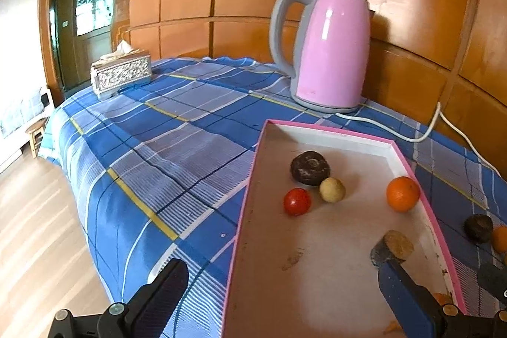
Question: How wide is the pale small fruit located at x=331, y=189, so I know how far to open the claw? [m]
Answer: 0.026 m

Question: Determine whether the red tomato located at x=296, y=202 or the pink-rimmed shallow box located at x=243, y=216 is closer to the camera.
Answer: the pink-rimmed shallow box

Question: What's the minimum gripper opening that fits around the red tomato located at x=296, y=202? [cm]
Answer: 2.6 cm

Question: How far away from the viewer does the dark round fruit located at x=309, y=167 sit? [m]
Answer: 0.241 m

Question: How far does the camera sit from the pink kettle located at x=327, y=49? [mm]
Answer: 332 mm

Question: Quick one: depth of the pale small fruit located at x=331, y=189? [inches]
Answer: 8.7 in

